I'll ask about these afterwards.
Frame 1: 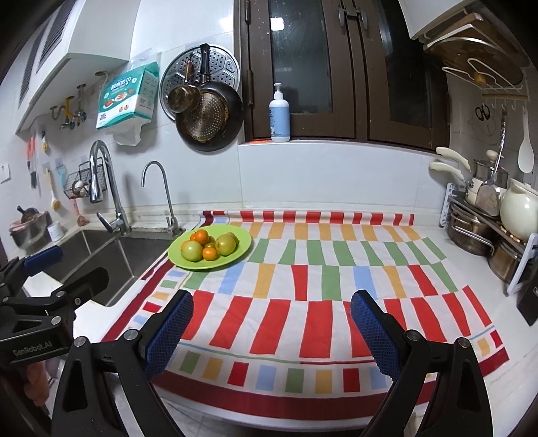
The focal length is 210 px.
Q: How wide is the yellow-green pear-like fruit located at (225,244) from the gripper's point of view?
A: approx. 49 mm
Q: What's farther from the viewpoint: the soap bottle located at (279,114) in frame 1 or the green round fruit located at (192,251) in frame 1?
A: the soap bottle
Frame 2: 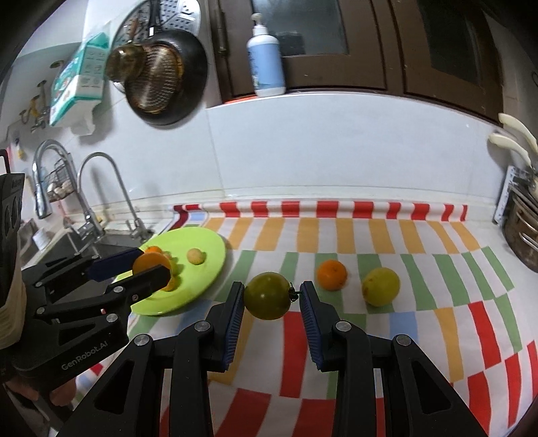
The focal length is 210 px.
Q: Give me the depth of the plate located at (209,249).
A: approx. 359 mm
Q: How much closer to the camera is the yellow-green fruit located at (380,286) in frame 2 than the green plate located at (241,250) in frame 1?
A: 271 mm
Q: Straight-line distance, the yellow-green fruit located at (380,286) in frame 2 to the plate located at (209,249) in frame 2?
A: approx. 282 mm
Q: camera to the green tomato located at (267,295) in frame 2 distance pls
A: approx. 106 mm
